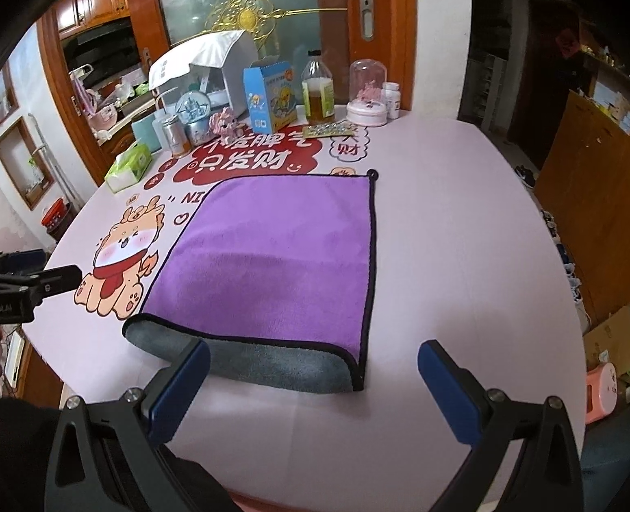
Q1. Could you estimate how far the spot at column 389, row 469 is from the camera?
1: 0.110 meters
2: 0.159 meters
A1. 2

Q2. Could you estimate how far the spot at column 424, row 271 is from the camera?
1: 0.619 meters
2: 1.334 meters
3: 0.287 meters
4: 2.876 meters
A2. 3

Q3. Could you estimate how far the spot at column 264, row 90 is from the camera?
1: 0.454 meters
2: 0.300 meters
3: 0.198 meters
A3. 1

